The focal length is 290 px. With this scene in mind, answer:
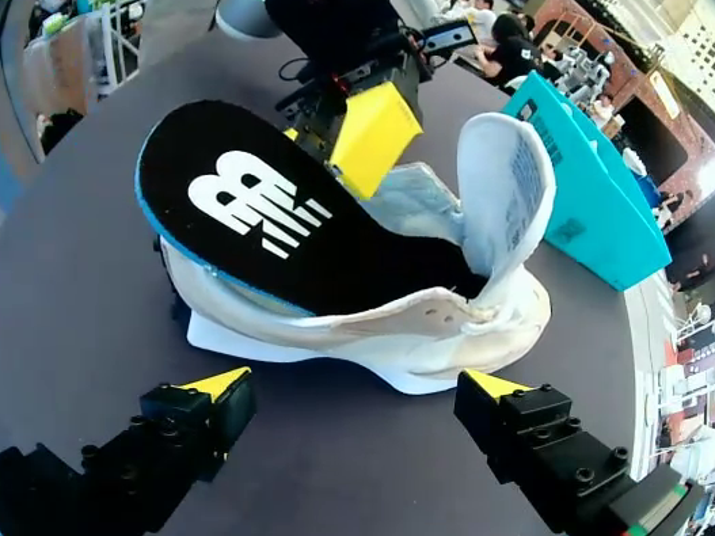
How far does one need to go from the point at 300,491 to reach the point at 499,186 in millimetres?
210

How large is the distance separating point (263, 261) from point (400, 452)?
17.0cm

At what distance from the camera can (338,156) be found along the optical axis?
0.320 feet

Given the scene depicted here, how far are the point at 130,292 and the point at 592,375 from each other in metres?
0.511

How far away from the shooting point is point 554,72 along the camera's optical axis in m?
2.667

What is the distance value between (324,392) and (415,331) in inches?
3.81

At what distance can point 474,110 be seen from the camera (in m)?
0.474

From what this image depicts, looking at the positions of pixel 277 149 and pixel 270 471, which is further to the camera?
pixel 270 471

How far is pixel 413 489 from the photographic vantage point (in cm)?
16.1

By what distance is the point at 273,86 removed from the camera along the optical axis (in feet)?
1.042

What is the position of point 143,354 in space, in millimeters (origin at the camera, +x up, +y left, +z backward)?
(-59, 147, -148)

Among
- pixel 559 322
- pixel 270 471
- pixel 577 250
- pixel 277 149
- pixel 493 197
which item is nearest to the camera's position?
pixel 277 149

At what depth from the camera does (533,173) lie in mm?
85

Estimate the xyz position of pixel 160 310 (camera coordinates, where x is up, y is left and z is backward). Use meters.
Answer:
(-0.030, 0.139, -0.166)

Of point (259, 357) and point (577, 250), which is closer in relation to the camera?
point (259, 357)

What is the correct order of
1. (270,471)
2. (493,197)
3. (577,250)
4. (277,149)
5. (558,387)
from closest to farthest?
(277,149), (493,197), (270,471), (558,387), (577,250)

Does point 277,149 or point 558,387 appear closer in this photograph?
point 277,149

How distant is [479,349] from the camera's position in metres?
0.165

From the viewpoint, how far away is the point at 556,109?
32.2 centimetres

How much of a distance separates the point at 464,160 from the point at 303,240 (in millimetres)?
87

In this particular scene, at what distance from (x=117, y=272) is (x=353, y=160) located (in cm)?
20.0

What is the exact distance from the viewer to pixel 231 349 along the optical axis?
0.524ft

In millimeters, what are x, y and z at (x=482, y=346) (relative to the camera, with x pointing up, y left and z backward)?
(-50, -80, -165)
